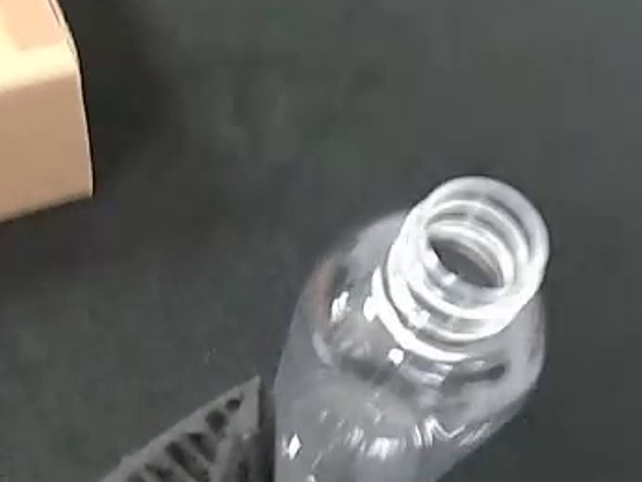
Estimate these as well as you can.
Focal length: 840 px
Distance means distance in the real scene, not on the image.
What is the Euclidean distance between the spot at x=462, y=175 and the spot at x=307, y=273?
That's roughly 5.5 centimeters.
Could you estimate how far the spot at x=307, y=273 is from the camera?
That's 21.9 centimeters.
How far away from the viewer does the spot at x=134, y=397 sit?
The spot at x=134, y=397 sits about 19.9 centimeters away.
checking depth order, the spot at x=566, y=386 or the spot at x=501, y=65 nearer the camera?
The spot at x=566, y=386, by the look of it.
